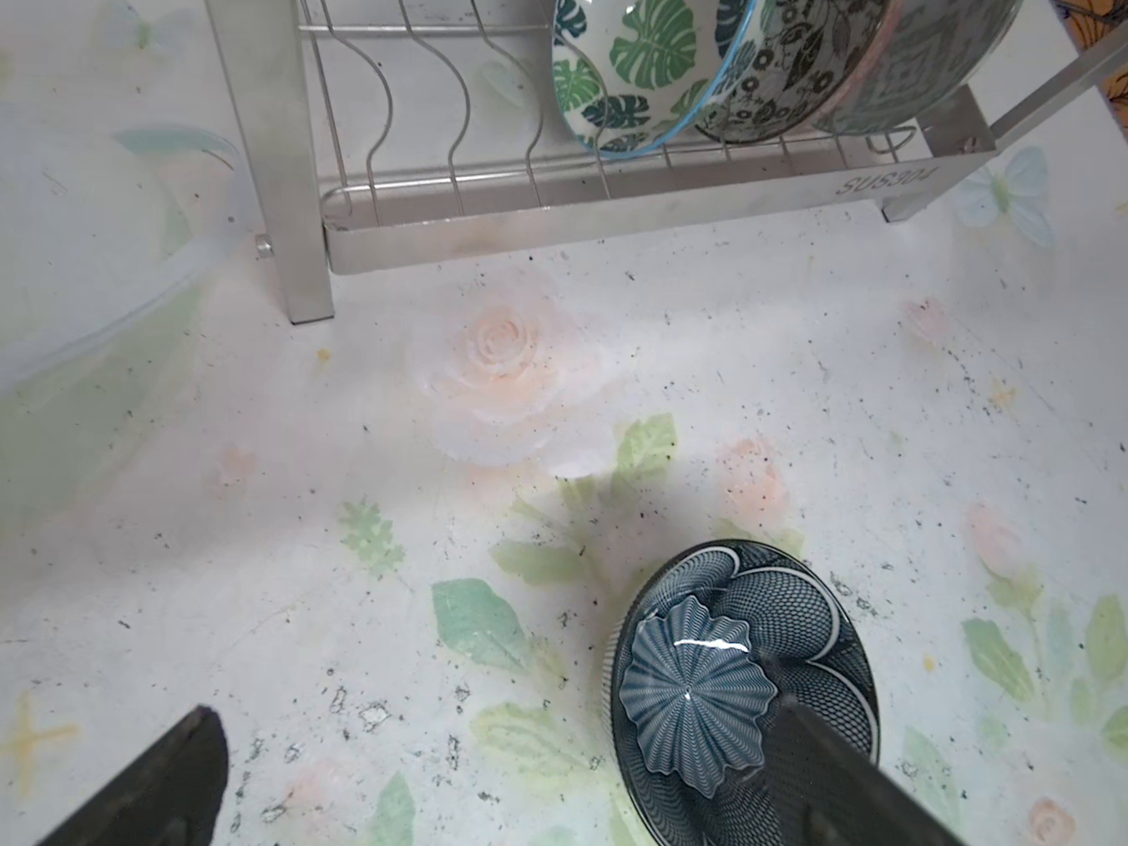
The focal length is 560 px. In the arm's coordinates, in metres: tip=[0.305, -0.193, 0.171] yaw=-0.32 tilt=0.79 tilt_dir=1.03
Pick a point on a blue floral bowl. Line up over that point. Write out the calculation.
Blue floral bowl: pixel (735, 635)
Going straight down, the gripper lands at: (417, 666)
Gap right in the picture ≈ 0.143 m
Gap up in the picture ≈ 0.011 m
Picture right, in the arm's axes = (cos(yaw), sin(yaw)) = (cos(-0.32), sin(-0.32)) = (0.949, -0.315)
Picture up, in the arm's axes = (-sin(yaw), cos(yaw)) = (0.315, 0.949)
Move = gap right × picture right + gap up × picture up = 0.143 × (0.949, -0.315) + 0.011 × (0.315, 0.949) = (0.139, -0.035) m
Target = tip + move = (0.305, -0.193) + (0.139, -0.035) = (0.444, -0.228) m
Distance to move = √(0.139² + (-0.035)²) = 0.143 m
Lined up before moving (within 0.02 m)? 0.143 ≥ 0.02, so no
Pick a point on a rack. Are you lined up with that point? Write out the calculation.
Rack: pixel (418, 158)
Going straight down, the gripper lands at: (417, 666)
Gap right in the picture ≈ -0.009 m
Gap up in the picture ≈ 0.244 m
Picture right, in the arm's axes = (cos(yaw), sin(yaw)) = (cos(-0.32), sin(-0.32)) = (0.949, -0.315)
Picture up, in the arm's axes = (-sin(yaw), cos(yaw)) = (0.315, 0.949)
Move = gap right × picture right + gap up × picture up = -0.009 × (0.949, -0.315) + 0.244 × (0.315, 0.949) = (0.068, 0.234) m
Target = tip + move = (0.305, -0.193) + (0.068, 0.234) = (0.373, 0.041) m
Distance to move = √(0.068² + 0.234²) = 0.244 m
Lined up (within 0.02 m)? 0.244 ≥ 0.02, so no
